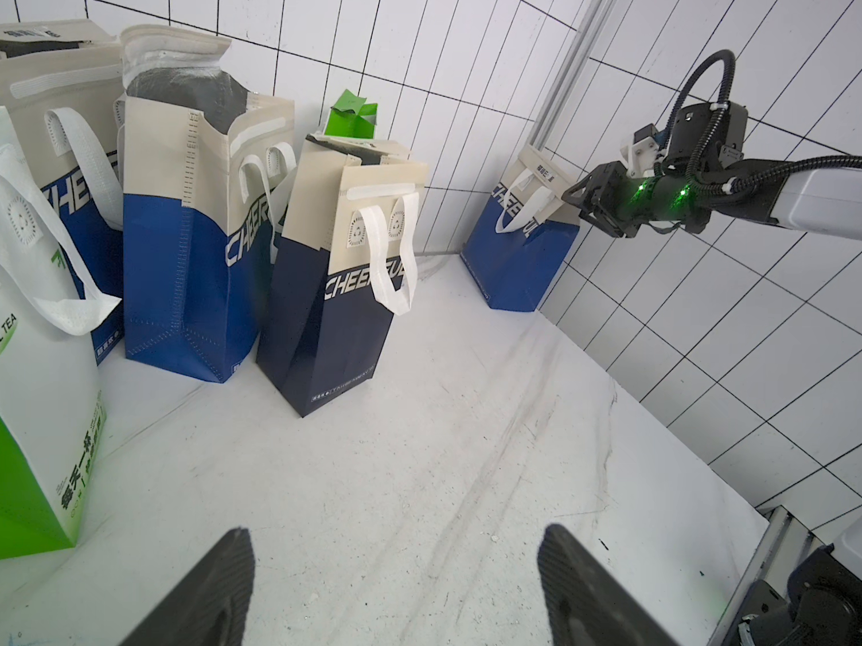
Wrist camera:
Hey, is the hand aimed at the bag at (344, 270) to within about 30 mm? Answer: No
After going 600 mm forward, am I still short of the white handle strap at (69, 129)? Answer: No
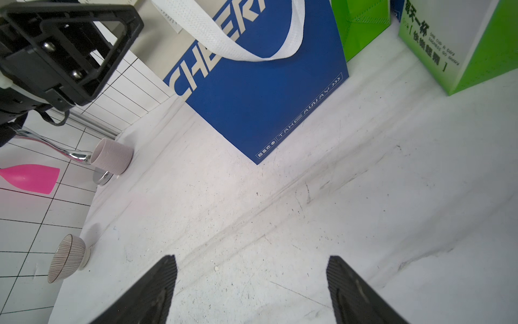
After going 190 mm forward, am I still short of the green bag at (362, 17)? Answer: Yes
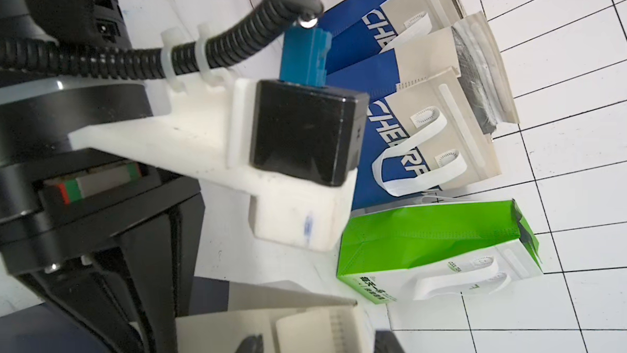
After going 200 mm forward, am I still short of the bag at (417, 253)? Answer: Yes
